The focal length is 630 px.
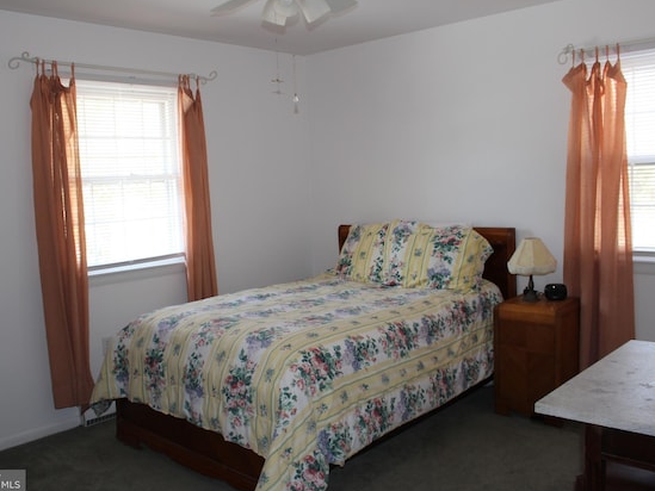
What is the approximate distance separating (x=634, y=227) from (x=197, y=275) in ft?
8.72

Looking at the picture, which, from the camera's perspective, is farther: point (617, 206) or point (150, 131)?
point (150, 131)

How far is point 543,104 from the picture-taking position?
3.75 m

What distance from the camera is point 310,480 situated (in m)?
2.43

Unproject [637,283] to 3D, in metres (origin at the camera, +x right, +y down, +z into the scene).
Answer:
(1.72, 0.21, 3.50)

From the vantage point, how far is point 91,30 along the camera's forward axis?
3.68 metres

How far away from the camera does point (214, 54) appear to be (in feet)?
14.2

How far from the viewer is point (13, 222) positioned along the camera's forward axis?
11.2 feet

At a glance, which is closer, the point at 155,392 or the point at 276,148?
the point at 155,392

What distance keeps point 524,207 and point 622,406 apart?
2.42 meters

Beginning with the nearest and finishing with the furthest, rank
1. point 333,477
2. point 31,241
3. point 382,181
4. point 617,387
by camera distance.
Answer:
point 617,387, point 333,477, point 31,241, point 382,181

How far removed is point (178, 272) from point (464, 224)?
1.91m

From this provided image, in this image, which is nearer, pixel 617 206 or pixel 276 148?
pixel 617 206

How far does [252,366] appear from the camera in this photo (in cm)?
261

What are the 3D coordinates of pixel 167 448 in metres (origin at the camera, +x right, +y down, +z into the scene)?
(-0.78, 0.99, 3.05)

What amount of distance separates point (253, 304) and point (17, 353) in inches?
52.6

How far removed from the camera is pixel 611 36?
3441 millimetres

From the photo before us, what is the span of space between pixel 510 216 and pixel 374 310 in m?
1.25

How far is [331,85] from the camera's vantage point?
485 cm

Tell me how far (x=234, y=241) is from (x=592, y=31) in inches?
104

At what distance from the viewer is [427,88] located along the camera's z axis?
4.28m

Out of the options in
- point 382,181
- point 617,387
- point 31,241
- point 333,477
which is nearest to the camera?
point 617,387

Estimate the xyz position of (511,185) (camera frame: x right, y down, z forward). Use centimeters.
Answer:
(115, -38, 392)
